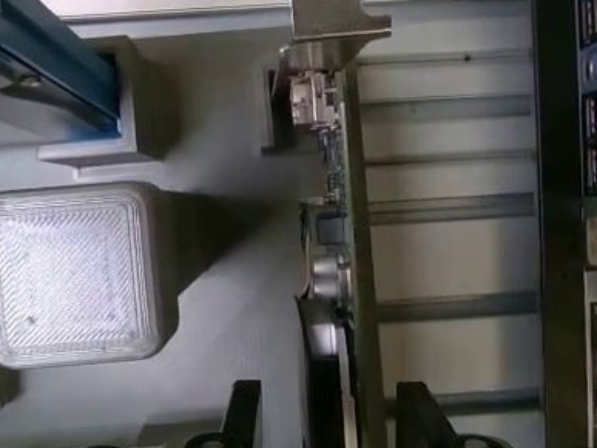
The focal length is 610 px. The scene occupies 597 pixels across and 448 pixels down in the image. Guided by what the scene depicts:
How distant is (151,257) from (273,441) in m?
0.16

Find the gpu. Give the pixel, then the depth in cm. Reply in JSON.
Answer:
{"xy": [335, 268], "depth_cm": 16.2}

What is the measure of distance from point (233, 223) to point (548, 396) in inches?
5.34

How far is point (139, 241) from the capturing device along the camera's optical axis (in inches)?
3.74

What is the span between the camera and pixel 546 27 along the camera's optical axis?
22.2 cm

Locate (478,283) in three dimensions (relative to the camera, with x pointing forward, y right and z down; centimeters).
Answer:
(24.5, 7.2, 2.4)

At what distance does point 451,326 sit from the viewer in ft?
0.80

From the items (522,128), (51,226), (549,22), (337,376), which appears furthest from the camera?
(522,128)

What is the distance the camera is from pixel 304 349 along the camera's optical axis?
164mm

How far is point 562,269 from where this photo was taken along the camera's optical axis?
0.744 ft

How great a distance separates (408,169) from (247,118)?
0.07 m

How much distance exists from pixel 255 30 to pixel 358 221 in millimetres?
112

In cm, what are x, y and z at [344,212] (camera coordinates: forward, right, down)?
(15.9, 1.2, -0.3)

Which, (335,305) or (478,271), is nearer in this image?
(335,305)

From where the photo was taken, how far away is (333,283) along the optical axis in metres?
0.16

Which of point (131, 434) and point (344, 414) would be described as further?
point (131, 434)

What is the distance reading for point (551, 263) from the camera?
0.745 feet

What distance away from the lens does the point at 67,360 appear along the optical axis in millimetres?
96
